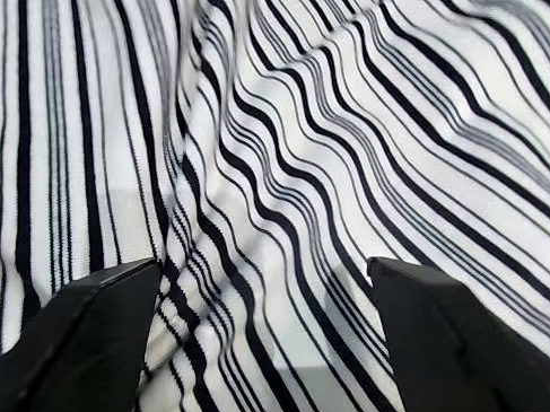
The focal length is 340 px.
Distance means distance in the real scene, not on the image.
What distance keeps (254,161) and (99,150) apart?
57 mm

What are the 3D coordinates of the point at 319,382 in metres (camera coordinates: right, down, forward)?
(0.015, 0.058, 0.107)

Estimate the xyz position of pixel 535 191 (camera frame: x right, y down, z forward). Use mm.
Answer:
(100, -5, 135)

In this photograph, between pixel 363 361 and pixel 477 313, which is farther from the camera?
pixel 363 361

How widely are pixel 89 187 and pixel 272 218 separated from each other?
66 mm

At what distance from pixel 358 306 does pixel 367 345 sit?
1.4cm

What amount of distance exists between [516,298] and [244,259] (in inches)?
3.85

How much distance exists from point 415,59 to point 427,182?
6.3 cm

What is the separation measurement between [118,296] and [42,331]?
17 mm

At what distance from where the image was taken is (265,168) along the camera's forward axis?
5.58 inches

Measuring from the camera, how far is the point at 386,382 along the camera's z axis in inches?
4.20

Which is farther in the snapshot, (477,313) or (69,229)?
(69,229)

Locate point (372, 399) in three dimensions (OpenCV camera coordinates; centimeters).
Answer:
(3.1, 6.2, 10.4)

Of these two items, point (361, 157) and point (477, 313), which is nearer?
point (477, 313)

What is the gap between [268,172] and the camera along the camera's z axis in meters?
0.141

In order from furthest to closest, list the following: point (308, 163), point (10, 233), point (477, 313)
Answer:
point (308, 163), point (10, 233), point (477, 313)

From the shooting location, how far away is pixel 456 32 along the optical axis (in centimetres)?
16.8

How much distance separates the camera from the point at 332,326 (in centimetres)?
11.6

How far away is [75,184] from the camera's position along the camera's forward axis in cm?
12.0

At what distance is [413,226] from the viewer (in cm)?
13.3

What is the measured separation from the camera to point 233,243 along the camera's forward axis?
0.418ft

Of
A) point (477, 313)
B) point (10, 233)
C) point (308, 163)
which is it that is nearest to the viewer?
point (477, 313)

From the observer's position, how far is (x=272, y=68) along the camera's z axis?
164mm
